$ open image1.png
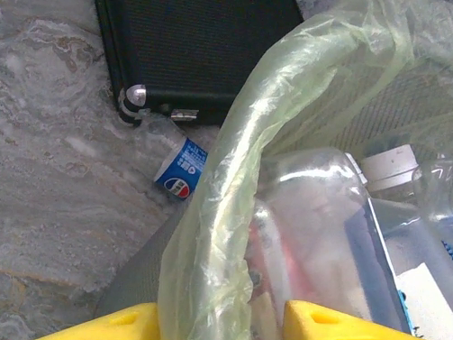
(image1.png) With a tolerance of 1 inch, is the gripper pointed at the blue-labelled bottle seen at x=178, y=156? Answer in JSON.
{"estimate": false}

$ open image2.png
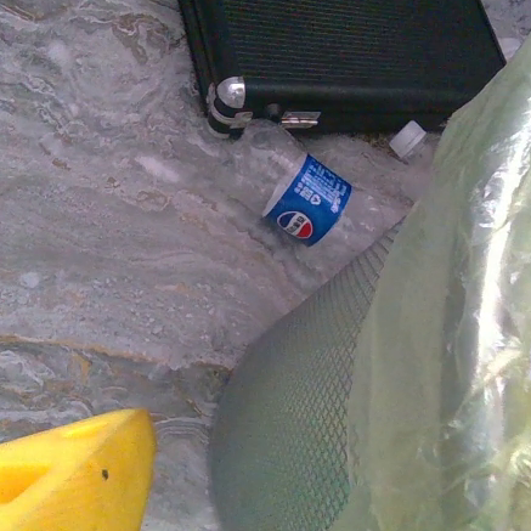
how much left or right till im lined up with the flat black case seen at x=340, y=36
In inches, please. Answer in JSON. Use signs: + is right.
{"right_in": 0.4}

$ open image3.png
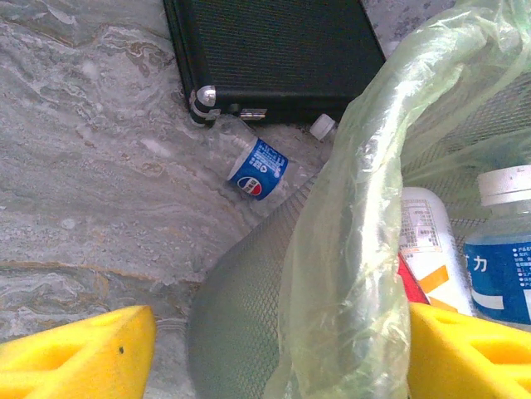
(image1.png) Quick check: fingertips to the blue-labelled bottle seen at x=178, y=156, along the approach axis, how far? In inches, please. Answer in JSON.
{"estimate_in": 10.1}

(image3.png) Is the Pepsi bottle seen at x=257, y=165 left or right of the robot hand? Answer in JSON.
{"estimate": "left"}

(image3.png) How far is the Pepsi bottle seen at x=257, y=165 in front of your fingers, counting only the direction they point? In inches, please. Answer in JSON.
{"estimate_in": 9.7}

